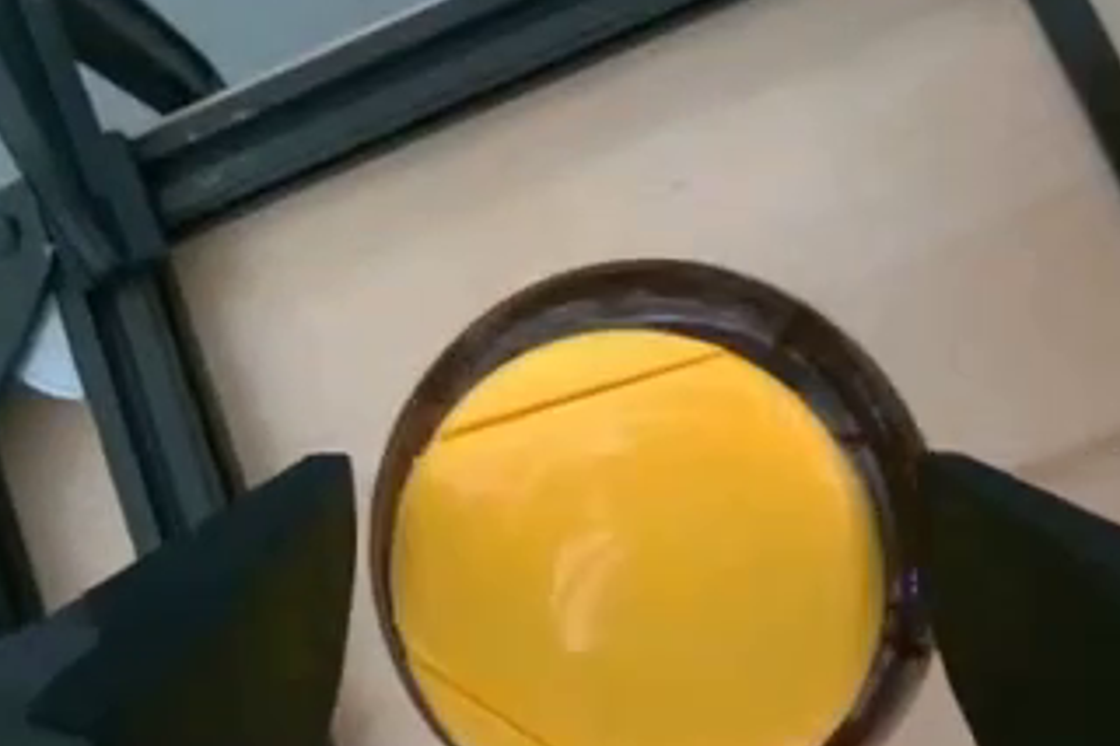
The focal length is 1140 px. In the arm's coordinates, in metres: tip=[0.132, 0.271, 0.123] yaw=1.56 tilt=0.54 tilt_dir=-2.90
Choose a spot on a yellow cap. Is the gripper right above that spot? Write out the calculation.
Yellow cap: pixel (638, 551)
Where the gripper would land: (639, 510)
Error right in the picture ≈ 0.001 m
Error up in the picture ≈ -0.004 m
Picture right, in the arm's axes = (cos(yaw), sin(yaw)) = (cos(1.56), sin(1.56)) = (0.011, 1.000)
Picture up, in the arm's axes = (-sin(yaw), cos(yaw)) = (-1.000, 0.011)
Move = error right * picture right + error up * picture up = 0.001 * (0.011, 1.000) + (-0.004) * (-1.000, 0.011) = (0.004, 0.001) m
Target = tip + move = (0.132, 0.271) + (0.004, 0.001) = (0.136, 0.272) m
Length of the move = sqrt(0.004^2 + 0.001^2) = 0.004 m
Lined up (within 0.02 m)? 0.004 < 0.02, so yes
